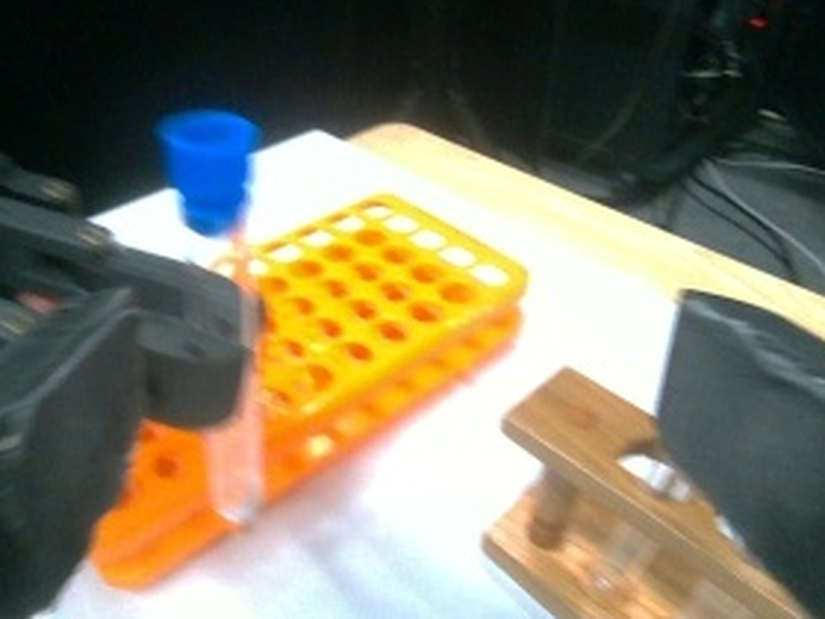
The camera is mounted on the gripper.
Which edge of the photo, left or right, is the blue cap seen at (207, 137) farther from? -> right
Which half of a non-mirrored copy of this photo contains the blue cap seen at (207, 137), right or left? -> left
